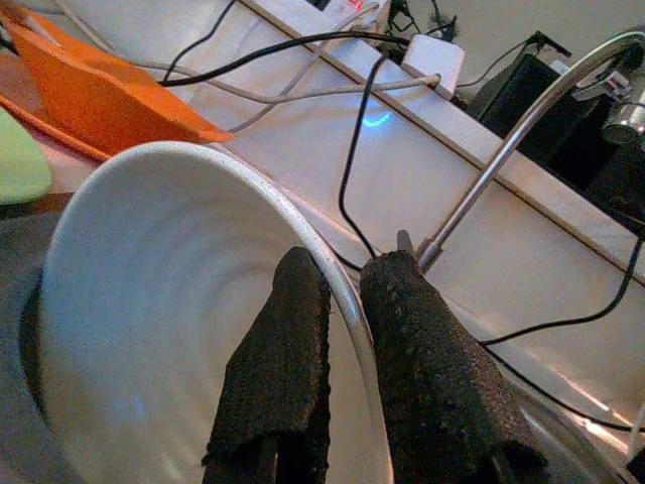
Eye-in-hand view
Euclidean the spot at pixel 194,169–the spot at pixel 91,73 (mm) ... 213
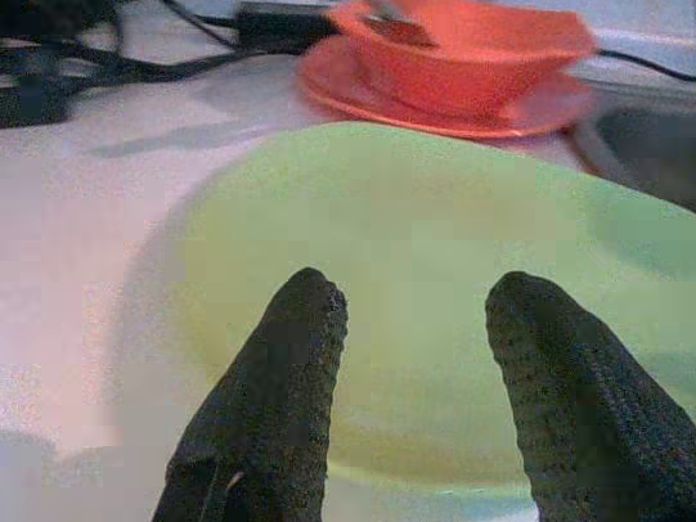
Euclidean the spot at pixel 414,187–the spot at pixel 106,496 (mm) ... 201
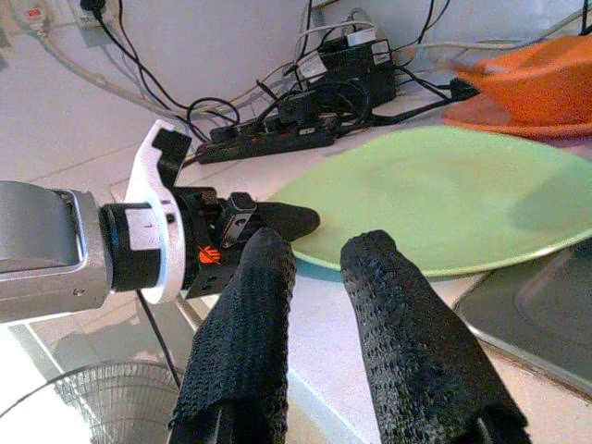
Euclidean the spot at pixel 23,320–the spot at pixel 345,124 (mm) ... 479
